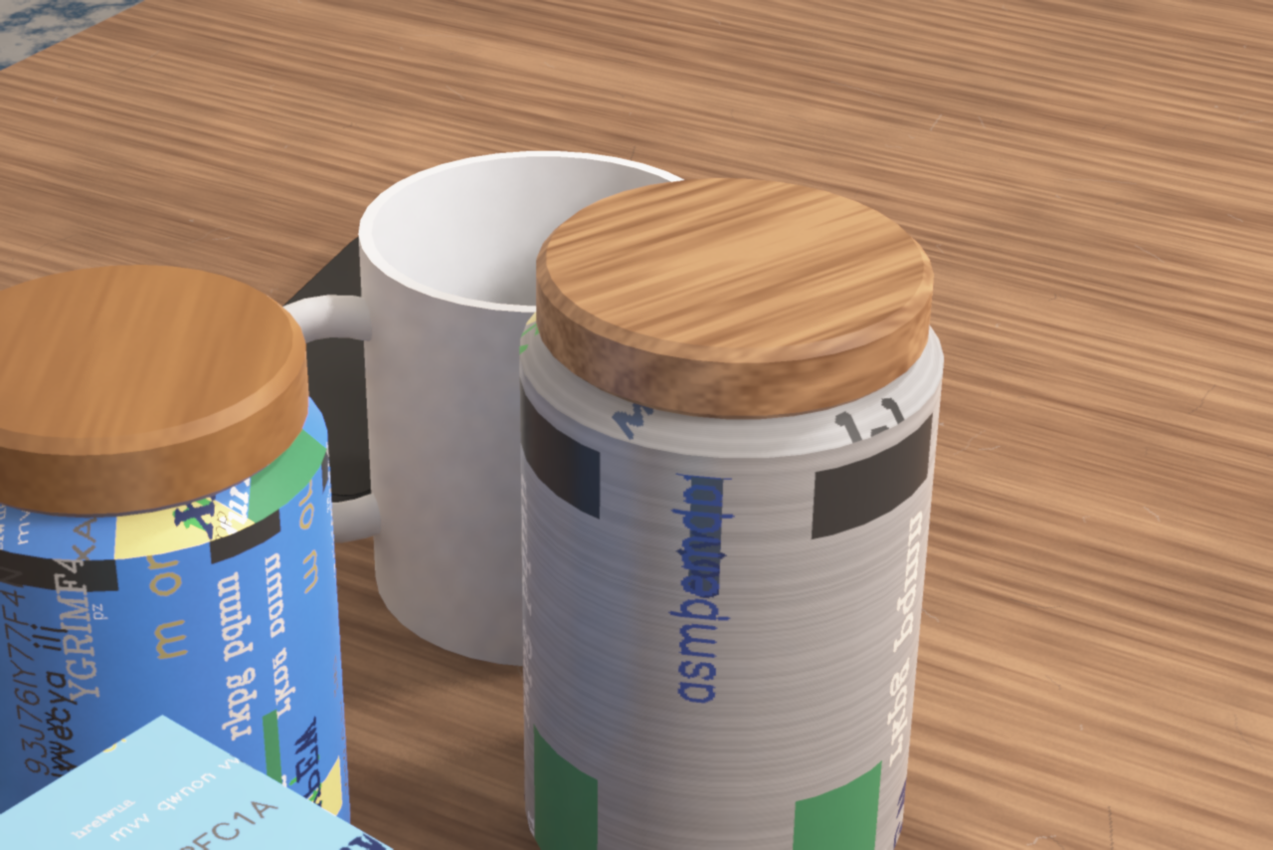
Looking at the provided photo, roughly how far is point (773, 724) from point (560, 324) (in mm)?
90

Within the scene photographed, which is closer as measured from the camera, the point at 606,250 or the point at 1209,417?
the point at 606,250

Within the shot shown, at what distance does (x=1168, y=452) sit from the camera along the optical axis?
67.7 cm

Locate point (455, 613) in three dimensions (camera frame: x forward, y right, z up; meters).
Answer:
(0.584, -0.044, -0.045)

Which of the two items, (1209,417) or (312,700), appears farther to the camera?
(1209,417)

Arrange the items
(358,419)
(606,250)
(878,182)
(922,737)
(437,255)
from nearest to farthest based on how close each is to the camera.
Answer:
(606,250) < (922,737) < (437,255) < (358,419) < (878,182)

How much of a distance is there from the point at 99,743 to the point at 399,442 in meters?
0.175

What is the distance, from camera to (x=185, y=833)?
1.017 ft

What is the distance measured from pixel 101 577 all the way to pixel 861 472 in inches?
5.62

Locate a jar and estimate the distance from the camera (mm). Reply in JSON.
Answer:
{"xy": [724, 520], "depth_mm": 448}

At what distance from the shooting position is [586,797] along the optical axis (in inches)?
19.49

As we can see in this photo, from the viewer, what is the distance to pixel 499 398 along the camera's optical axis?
1.801ft

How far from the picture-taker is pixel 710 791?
1.578 feet

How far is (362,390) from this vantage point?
2.244 ft

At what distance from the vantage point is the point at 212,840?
0.309 metres

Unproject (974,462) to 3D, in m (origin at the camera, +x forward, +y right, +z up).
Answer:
(0.671, 0.094, -0.010)

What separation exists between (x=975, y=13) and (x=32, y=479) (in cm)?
65.2

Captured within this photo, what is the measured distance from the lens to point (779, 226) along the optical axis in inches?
18.88
